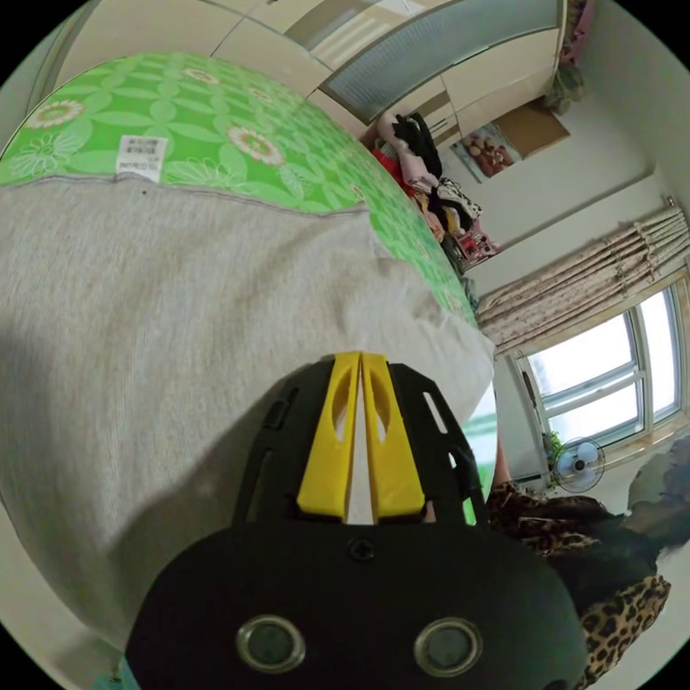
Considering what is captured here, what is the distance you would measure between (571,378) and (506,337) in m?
1.35

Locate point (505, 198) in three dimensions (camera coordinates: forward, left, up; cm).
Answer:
(212.8, -173.0, 162.2)

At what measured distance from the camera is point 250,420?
5.58 inches

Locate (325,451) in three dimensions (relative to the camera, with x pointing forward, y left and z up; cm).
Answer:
(7.5, 0.6, -3.4)

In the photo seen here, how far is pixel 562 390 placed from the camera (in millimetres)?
2593

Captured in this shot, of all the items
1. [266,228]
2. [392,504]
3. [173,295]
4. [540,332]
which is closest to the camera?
[392,504]

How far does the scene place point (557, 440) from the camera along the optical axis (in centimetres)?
260.9

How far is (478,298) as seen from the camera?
8.320ft

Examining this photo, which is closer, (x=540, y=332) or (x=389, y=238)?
(x=389, y=238)

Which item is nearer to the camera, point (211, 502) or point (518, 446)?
point (211, 502)

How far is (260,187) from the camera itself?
0.856 feet

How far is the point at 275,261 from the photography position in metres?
0.20

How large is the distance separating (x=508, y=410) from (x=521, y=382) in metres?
0.46

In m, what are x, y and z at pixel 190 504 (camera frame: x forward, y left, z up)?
(0.096, 0.080, -0.079)

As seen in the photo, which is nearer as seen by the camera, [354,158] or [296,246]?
[296,246]

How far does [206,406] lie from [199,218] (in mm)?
136

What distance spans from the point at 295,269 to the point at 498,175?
308.8 cm

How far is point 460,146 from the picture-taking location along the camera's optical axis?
82.16 inches

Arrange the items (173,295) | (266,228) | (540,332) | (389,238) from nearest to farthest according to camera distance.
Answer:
(173,295) → (266,228) → (389,238) → (540,332)

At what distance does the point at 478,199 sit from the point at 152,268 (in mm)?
3110

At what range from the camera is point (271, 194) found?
0.27 meters

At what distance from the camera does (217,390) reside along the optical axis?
0.13m

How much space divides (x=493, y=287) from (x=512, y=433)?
2083mm
